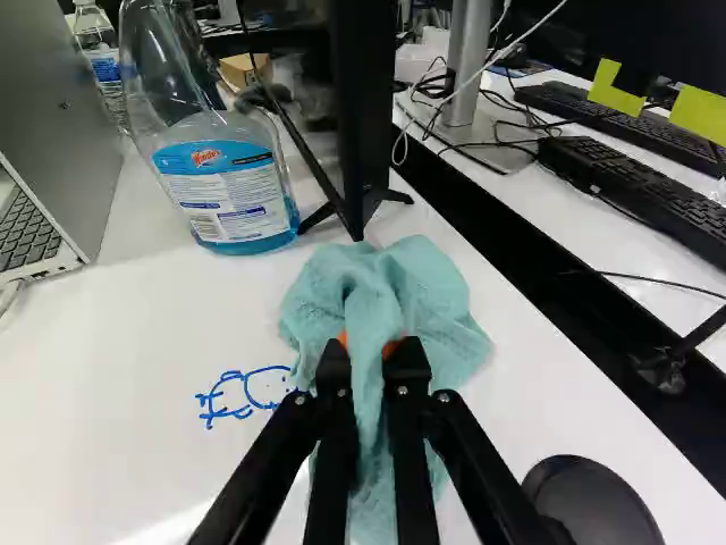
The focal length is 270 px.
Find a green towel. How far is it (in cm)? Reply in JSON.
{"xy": [432, 305], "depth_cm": 19.5}
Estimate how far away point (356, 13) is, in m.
0.146
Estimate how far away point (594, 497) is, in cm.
16.5
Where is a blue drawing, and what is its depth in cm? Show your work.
Pixel: (251, 380)
Opposite edges: (238, 371), (251, 415)
Apparent size = √((251 - 238)² + (415 - 371)²) = 46 px
True size ≈ 3.5 cm
Depth = focal length · true size / apparent size = 270 · 3.5 / 46 = 20.5 cm
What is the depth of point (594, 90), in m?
0.381
